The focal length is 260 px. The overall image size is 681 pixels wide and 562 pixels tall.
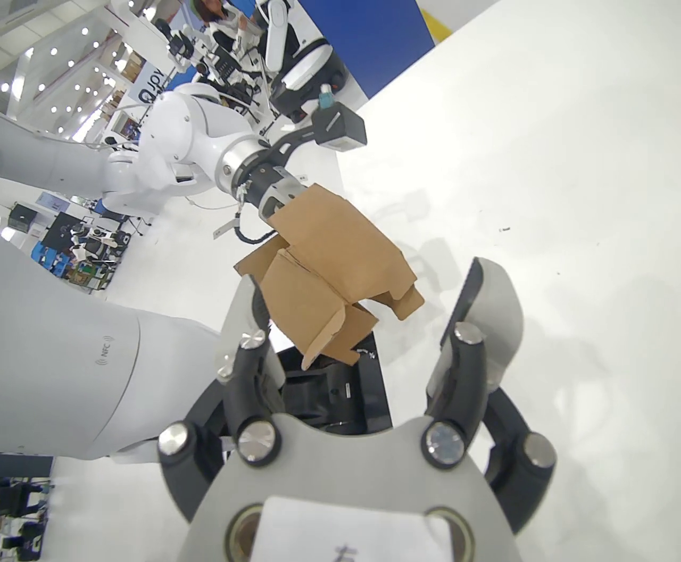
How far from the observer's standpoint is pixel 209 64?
3.018m

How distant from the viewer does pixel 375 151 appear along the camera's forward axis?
510mm

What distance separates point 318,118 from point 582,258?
30.0 centimetres

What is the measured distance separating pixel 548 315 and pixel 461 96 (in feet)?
1.286

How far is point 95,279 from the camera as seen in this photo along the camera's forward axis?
162.41 inches

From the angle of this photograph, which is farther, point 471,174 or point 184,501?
point 471,174

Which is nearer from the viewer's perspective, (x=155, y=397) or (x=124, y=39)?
(x=155, y=397)

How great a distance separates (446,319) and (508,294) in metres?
0.237

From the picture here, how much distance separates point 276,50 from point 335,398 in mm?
2330

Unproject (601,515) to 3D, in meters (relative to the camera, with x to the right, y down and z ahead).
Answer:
(0.204, 0.202, 0.181)

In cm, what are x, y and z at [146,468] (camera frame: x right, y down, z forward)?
(-148.5, 144.7, 168.3)

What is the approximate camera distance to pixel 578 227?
0.269 metres

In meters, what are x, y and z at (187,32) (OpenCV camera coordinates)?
(-2.166, -3.143, 3.084)

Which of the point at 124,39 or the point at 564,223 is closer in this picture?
the point at 564,223

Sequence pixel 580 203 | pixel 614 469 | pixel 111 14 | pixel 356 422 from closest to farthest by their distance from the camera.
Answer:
1. pixel 614 469
2. pixel 580 203
3. pixel 356 422
4. pixel 111 14

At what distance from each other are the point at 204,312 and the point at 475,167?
2319 mm

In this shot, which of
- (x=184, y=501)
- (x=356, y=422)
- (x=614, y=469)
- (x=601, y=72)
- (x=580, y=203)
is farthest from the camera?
(x=356, y=422)

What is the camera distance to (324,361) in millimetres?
835

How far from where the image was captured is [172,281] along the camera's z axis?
2777 millimetres

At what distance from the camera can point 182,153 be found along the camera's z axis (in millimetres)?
270

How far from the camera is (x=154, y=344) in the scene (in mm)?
364

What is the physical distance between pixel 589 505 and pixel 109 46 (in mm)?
7278

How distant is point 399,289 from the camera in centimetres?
24.3
